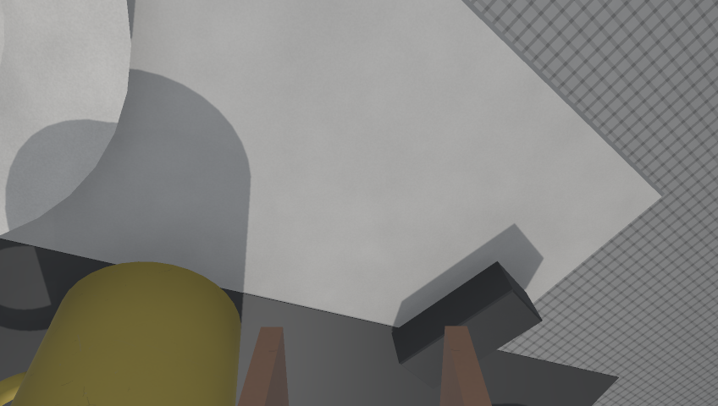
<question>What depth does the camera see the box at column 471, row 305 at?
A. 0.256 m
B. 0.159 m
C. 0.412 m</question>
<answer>A. 0.256 m</answer>
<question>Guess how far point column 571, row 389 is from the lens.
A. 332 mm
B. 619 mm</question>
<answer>A. 332 mm</answer>
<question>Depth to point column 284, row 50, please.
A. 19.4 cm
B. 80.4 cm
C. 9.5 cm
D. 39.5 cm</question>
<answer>A. 19.4 cm</answer>
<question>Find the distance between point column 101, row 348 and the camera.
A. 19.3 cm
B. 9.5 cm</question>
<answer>A. 19.3 cm</answer>
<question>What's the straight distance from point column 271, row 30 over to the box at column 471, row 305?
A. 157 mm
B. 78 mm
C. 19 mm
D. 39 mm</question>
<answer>A. 157 mm</answer>
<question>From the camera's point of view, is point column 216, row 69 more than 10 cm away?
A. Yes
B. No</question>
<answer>A. Yes</answer>
